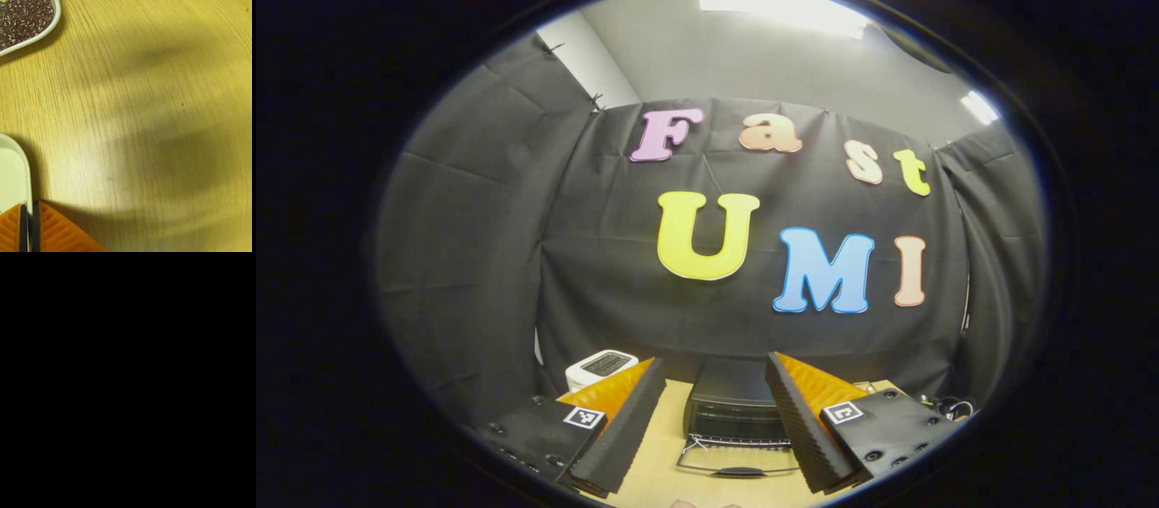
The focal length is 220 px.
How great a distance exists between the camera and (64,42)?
0.519ft

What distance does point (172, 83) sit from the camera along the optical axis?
151mm

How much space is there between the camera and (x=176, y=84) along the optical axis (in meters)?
0.151

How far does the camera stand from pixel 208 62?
0.153 metres

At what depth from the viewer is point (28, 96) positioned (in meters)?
0.150

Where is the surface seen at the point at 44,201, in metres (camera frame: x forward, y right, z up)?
(0.136, -0.052, -0.061)

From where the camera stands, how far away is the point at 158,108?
0.148 metres

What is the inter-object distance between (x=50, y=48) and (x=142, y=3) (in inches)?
3.77

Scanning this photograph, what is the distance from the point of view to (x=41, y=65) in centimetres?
15.5

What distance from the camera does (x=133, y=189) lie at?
0.453 feet

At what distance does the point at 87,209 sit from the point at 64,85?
101mm

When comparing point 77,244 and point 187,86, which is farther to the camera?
point 187,86

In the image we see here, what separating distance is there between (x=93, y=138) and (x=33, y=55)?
0.092 metres

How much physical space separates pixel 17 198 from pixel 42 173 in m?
0.029

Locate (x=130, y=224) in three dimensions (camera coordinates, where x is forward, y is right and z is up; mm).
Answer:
(134, 10, -73)

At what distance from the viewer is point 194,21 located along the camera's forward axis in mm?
160

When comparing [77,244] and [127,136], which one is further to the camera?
[127,136]

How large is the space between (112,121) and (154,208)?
0.236ft

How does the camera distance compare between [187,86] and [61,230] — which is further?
[187,86]

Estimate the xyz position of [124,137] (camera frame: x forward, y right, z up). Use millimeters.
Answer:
(144, -1, -8)

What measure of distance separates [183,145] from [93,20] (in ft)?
0.424
